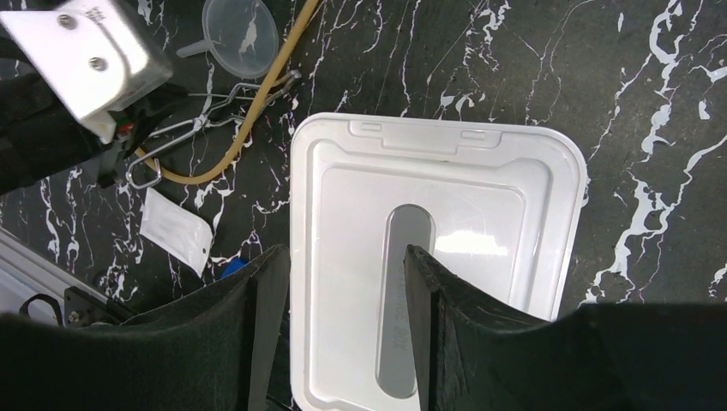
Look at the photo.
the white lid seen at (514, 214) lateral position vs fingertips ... Right by 11.0 centimeters.
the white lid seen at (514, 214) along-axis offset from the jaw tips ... 7.4 centimeters.
